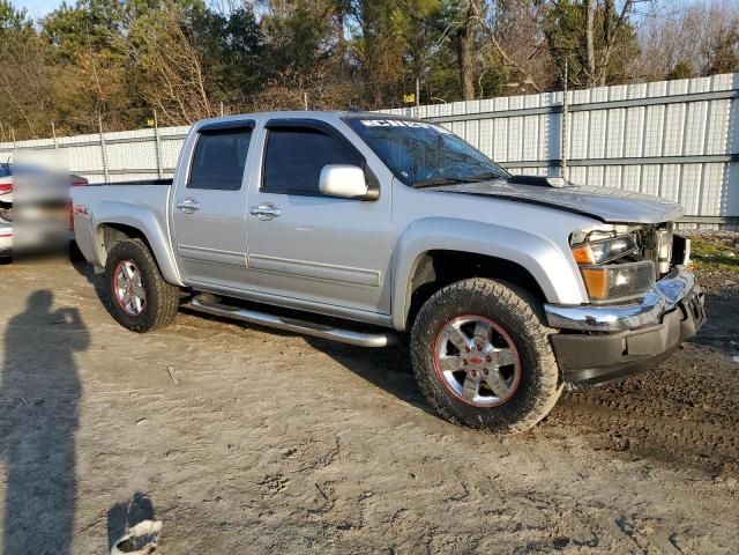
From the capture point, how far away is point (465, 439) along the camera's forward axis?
131 inches

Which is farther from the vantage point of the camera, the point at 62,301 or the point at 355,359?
the point at 62,301

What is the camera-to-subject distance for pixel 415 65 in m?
22.6

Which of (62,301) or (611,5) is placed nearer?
(62,301)

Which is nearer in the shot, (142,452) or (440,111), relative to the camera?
(142,452)

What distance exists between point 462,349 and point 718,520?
55.6 inches

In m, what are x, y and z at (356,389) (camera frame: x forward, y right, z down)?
(4.08, -0.09, 0.75)

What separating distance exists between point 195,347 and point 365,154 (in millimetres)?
2296

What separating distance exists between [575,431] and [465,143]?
2443 mm

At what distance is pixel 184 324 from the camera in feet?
18.7

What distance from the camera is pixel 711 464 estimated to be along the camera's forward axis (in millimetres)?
3008

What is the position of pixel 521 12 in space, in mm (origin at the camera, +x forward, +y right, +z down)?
(17953, 4523, -7893)

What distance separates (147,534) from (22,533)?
543 mm

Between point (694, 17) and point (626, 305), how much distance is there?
28.5 meters

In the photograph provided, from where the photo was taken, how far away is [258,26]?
84.3 ft

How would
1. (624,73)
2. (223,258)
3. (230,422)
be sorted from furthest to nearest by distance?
(624,73) > (223,258) > (230,422)

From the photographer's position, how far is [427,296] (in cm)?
388

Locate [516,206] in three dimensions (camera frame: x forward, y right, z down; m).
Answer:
(3.20, 0.78, -0.38)

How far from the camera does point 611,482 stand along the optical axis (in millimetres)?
2885

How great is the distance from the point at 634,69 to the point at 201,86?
1524 cm

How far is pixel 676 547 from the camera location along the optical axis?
2402 millimetres

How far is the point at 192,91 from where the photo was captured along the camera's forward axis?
71.8ft

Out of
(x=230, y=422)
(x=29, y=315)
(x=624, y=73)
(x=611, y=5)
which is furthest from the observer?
(x=624, y=73)
